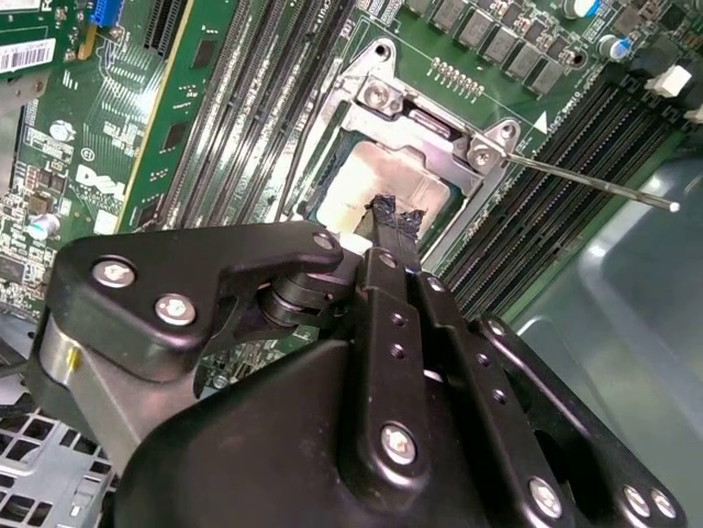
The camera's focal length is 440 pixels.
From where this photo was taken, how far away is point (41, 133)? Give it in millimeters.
Around 166 millimeters

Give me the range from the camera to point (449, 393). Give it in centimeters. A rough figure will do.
Around 9 centimeters

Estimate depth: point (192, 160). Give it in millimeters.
Around 167 millimeters

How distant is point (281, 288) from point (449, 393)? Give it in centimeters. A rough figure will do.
Around 5 centimeters

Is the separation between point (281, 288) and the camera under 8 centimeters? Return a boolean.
False

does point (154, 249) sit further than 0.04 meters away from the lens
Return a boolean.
True

